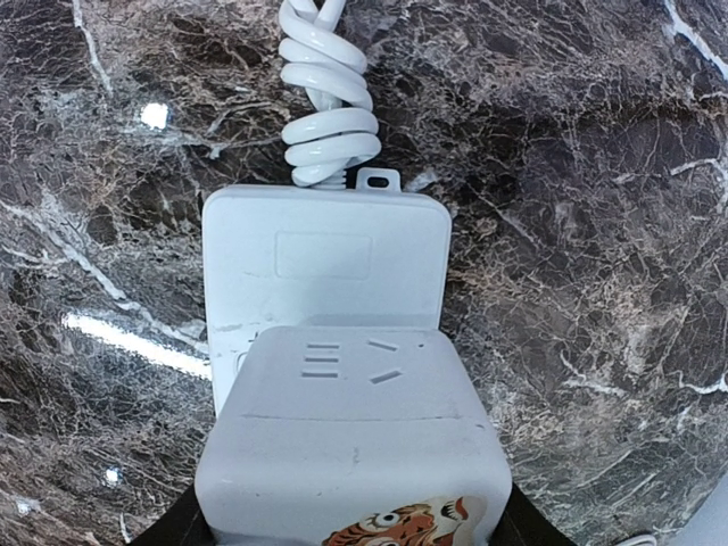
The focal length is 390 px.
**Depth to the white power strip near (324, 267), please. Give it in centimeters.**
About 12.0 centimeters.

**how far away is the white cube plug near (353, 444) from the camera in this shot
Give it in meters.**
About 0.063 meters.

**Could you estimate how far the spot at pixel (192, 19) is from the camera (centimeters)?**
About 12.1 centimeters.

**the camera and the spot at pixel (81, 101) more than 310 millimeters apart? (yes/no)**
No.

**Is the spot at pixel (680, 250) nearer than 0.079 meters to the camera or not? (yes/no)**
No.

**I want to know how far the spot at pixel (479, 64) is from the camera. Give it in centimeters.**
About 13.0 centimeters.

